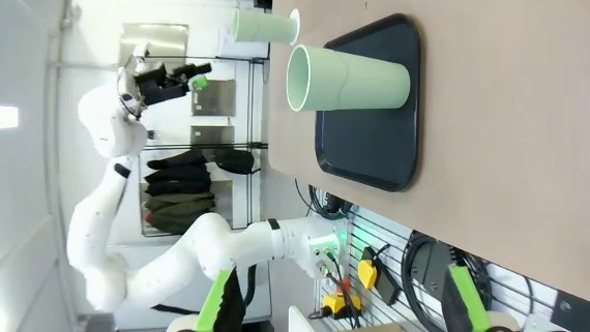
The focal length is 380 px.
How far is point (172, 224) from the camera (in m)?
3.90
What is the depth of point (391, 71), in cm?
50.0
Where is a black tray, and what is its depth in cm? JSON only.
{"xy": [364, 146], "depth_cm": 63.8}
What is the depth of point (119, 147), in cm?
75.6
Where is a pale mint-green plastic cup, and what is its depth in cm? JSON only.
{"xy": [327, 80], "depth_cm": 45.1}
